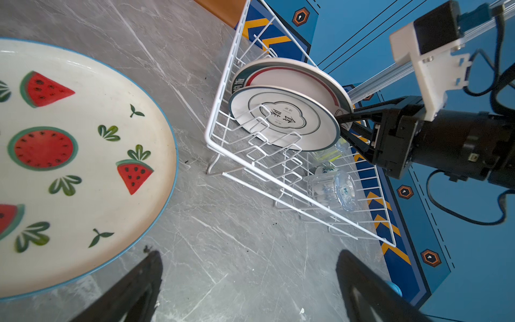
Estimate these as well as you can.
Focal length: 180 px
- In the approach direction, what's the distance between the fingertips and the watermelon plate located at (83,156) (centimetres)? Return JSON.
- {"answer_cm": 9.9}
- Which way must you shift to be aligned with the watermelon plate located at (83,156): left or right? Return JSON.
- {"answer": "left"}
